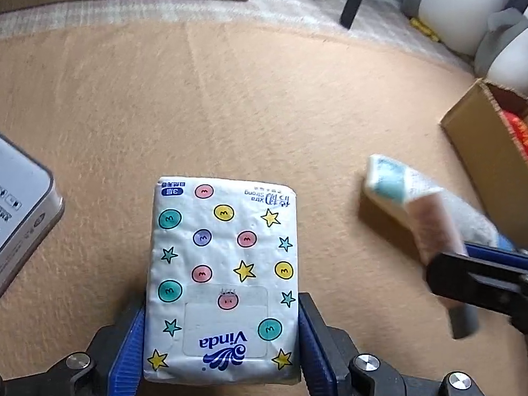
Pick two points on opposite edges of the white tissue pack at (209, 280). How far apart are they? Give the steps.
Physical size ≈ 4.9 cm
Edges: (148, 280), (297, 280)
Apparent size = 297 - 148 = 149 px
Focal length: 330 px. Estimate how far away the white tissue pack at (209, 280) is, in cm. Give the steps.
Distance = focal length × physical size / apparent size = 330 × 4.9 / 149 = 10.9 cm
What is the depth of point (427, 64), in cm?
33.4
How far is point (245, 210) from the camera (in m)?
0.12
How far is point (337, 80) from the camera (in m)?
0.26
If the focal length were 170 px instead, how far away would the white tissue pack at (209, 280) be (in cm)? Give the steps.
Distance = focal length × physical size / apparent size = 170 × 4.9 / 149 = 5.6 cm
